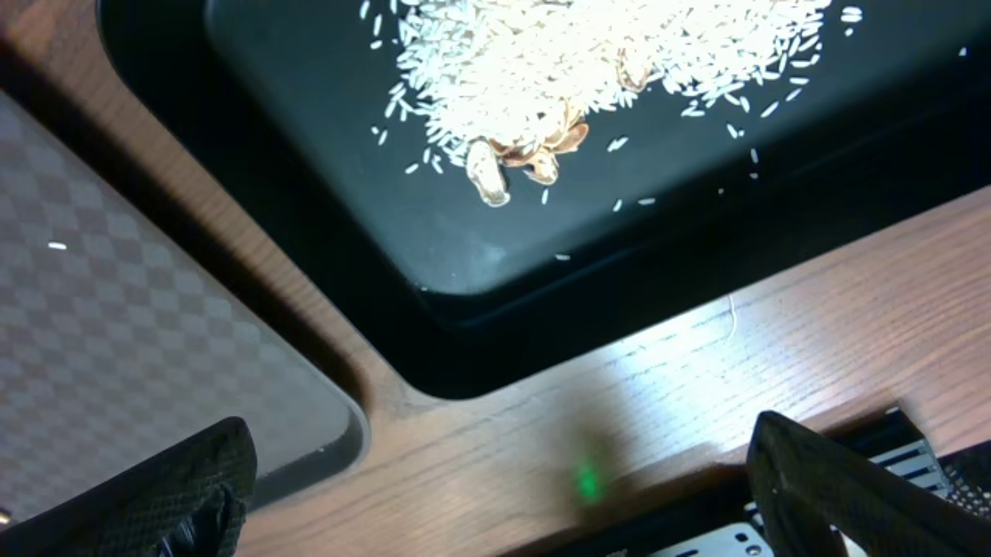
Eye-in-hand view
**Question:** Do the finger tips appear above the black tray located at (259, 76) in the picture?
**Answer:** no

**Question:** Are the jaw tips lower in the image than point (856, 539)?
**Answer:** no

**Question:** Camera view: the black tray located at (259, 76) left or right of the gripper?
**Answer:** left

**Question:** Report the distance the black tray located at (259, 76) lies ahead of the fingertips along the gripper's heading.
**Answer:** 123 millimetres

